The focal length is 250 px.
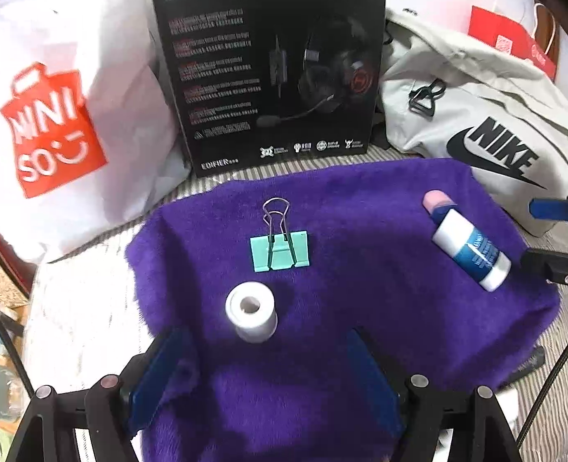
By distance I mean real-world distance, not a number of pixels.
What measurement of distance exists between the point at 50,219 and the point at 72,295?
0.08 meters

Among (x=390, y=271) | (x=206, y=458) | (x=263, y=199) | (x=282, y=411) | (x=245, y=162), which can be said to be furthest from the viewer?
(x=245, y=162)

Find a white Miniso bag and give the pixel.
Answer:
(54,128)

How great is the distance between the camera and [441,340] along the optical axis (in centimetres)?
14.8

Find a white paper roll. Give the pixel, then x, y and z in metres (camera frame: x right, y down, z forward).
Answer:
(252, 312), at (-0.019, 0.049, 0.146)

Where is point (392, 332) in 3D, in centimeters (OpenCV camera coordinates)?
(7.7, 6.8, 15.5)

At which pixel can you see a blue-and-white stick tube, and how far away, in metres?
(470, 252), 0.169 metres

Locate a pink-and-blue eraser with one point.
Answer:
(439,202)

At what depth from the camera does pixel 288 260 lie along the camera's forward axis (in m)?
0.19

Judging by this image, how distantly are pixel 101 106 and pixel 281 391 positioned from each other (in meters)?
0.22

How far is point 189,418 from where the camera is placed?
9.9 cm

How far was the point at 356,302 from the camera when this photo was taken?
0.563ft

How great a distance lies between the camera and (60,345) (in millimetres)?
143

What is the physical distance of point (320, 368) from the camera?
142 mm

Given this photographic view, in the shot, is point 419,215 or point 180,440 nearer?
point 180,440

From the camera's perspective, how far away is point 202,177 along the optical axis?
0.27m

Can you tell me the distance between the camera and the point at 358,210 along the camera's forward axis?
0.23m

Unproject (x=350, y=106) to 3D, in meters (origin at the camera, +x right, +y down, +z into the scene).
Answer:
(0.074, -0.137, 0.247)

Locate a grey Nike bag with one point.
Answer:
[487,140]

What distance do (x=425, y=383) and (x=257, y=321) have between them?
0.316 feet

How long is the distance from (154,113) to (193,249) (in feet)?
0.41

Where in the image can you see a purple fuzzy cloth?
(351, 306)

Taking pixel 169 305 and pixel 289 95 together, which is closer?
pixel 169 305
